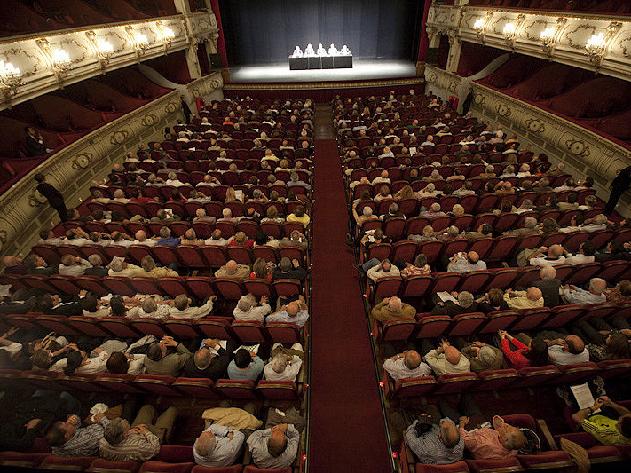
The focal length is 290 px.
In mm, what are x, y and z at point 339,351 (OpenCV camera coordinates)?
(290, 1367, 3434)

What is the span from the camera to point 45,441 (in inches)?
94.7

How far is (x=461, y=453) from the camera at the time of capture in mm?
2154

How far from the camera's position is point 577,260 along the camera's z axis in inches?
149

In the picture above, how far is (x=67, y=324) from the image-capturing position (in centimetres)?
321

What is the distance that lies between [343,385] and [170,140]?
8.54 meters

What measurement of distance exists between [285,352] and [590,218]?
5219 mm

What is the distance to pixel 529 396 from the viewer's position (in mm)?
2968

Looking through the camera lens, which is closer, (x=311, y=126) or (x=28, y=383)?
(x=28, y=383)

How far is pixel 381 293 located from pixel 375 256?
0.61 meters

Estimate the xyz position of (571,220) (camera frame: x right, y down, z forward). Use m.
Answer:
(4.12, -0.26, 4.55)

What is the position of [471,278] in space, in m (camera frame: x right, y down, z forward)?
(1.92, 0.51, 3.50)

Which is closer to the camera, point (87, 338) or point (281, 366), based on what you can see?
point (281, 366)

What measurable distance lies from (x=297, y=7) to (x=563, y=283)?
60.1 feet

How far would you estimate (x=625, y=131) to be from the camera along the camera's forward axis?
634cm

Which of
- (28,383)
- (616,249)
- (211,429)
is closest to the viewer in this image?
(211,429)

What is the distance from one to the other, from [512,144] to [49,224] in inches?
404

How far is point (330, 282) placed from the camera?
4.31m

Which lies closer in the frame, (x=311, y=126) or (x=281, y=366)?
(x=281, y=366)

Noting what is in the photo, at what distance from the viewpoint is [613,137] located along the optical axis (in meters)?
6.02

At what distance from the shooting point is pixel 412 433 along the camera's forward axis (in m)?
2.31

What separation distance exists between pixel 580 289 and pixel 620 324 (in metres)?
0.48

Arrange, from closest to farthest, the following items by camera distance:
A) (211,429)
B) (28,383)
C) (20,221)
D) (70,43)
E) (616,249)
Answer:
(211,429), (28,383), (616,249), (20,221), (70,43)
